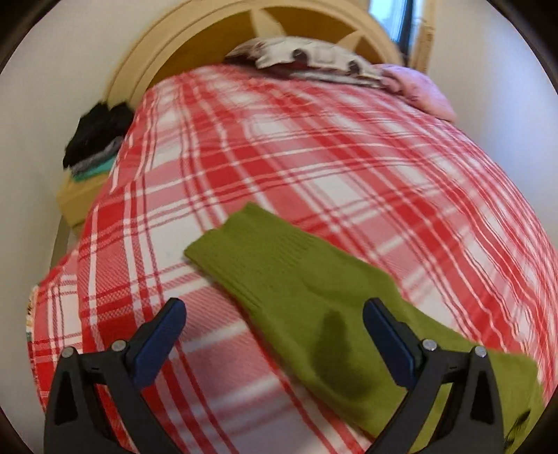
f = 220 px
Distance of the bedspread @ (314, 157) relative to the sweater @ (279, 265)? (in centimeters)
The Euclidean distance from the sweater @ (279, 265) to the bedspread @ (314, 157) measures 17.0 cm.
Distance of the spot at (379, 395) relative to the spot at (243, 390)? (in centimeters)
The Euclidean distance from the spot at (243, 390) to the spot at (379, 395) measures 8.2 cm.
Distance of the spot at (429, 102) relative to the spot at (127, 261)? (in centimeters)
The Euclidean distance from the spot at (127, 261) to the spot at (429, 102) measures 124.3 cm.
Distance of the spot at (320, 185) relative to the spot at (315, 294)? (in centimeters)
The Euclidean distance from the spot at (315, 294) to the spot at (320, 185) measures 12.5 cm.
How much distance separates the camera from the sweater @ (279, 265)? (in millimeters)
The sweater @ (279, 265) is at a depth of 139 mm.
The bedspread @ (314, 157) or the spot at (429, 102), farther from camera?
Between the bedspread @ (314, 157) and the spot at (429, 102), the greater distance from the camera belongs to the spot at (429, 102).
